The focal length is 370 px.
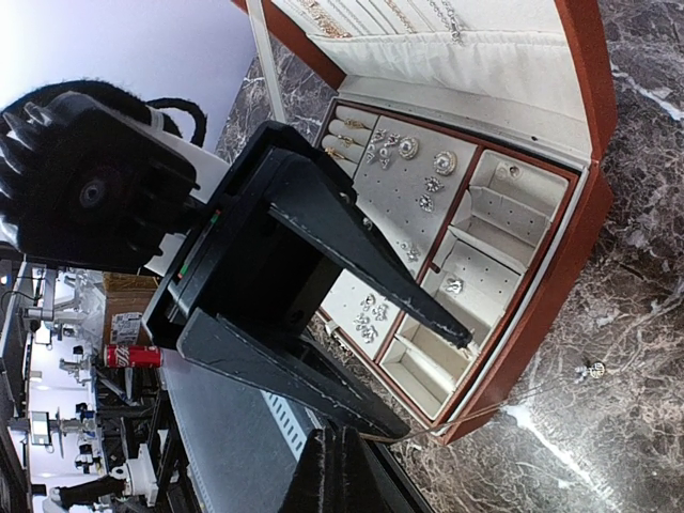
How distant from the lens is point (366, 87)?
271 mm

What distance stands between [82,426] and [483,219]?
352.4 cm

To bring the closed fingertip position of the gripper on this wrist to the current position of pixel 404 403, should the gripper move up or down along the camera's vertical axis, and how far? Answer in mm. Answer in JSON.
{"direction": "down", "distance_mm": 35}

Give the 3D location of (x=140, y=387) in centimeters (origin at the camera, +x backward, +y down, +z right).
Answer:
(-211.3, 86.8, -127.8)

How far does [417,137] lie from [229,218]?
14.9 cm

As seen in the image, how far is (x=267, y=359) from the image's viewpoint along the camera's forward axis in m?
0.11

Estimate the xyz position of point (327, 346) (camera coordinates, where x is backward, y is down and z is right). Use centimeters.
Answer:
(-35.9, 8.9, -0.4)

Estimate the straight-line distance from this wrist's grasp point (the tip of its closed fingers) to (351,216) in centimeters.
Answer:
6.8

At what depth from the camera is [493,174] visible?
0.19 meters

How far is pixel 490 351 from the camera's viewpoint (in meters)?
0.17

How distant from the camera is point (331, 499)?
0.200 feet

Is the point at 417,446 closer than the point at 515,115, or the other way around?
the point at 515,115

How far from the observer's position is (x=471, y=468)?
0.22 metres

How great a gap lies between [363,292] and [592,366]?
0.16 meters

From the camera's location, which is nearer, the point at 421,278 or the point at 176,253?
the point at 176,253

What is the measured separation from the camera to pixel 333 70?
285 mm

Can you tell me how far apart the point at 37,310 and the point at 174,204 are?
86.6 cm

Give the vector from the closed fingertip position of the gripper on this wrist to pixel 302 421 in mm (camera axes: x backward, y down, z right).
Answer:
(-277, 127, -32)

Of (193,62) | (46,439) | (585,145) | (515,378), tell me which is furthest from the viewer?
(46,439)

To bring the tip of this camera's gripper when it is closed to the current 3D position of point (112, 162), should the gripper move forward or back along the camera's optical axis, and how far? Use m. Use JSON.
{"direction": "back", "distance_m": 0.025}

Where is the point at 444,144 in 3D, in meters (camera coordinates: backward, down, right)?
(-0.207, -0.068, 0.067)

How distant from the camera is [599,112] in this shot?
114mm

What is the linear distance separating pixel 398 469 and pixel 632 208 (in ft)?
0.86

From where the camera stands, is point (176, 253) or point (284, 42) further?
point (284, 42)

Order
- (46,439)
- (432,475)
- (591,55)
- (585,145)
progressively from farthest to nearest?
(46,439)
(432,475)
(585,145)
(591,55)

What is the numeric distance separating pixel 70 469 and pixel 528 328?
390.9 cm

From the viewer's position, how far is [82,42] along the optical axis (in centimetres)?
47.7
